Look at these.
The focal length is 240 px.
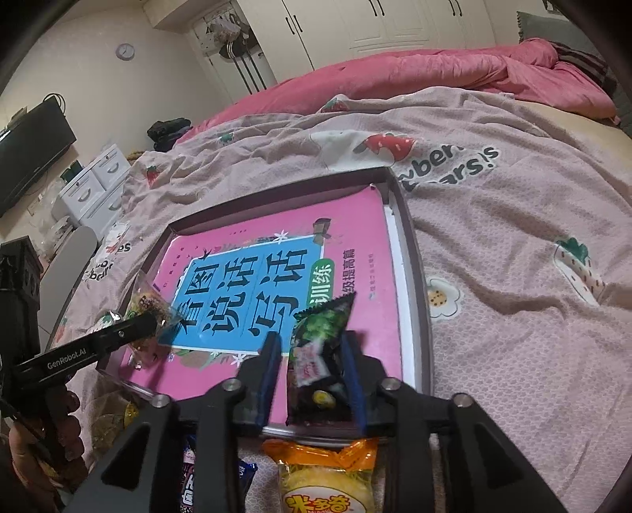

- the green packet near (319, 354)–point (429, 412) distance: 6 cm.
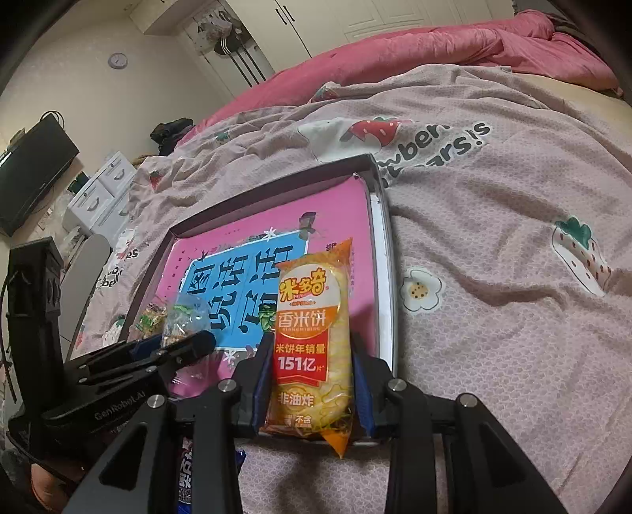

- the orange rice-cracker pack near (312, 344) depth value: 10 cm.
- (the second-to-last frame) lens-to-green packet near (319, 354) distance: 11 cm.
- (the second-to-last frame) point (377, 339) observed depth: 14 cm.
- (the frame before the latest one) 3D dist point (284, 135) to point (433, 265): 39 cm.
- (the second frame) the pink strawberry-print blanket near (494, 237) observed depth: 13 cm.
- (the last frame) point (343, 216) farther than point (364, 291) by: 5 cm.
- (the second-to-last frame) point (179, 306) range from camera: 23 cm.
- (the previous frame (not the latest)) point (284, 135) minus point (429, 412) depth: 35 cm.
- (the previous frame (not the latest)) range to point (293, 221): 25 cm.
